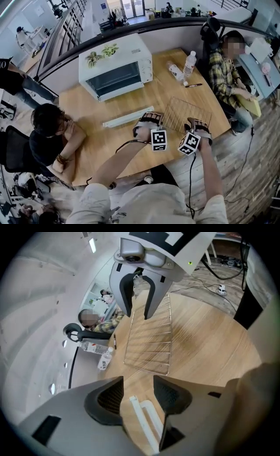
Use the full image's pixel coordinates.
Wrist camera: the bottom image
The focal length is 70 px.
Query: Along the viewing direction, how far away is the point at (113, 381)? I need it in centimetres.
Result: Seen from the camera, the point at (113, 381) lies at a depth of 7.0 cm.
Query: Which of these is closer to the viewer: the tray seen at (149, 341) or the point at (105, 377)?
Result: Between the tray seen at (149, 341) and the point at (105, 377), the one closer to the camera is the tray seen at (149, 341).
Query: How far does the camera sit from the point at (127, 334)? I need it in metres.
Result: In this image, the depth of the point at (127, 334) is roughly 0.344 m.
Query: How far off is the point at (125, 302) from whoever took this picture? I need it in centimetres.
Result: Seen from the camera, the point at (125, 302) lies at a depth of 11.5 cm.
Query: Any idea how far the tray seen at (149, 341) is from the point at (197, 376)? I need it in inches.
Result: As the crow flies, the tray seen at (149, 341) to the point at (197, 376) is 6.7 in.
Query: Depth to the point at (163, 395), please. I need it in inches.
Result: The point at (163, 395) appears at a camera distance of 2.6 in.
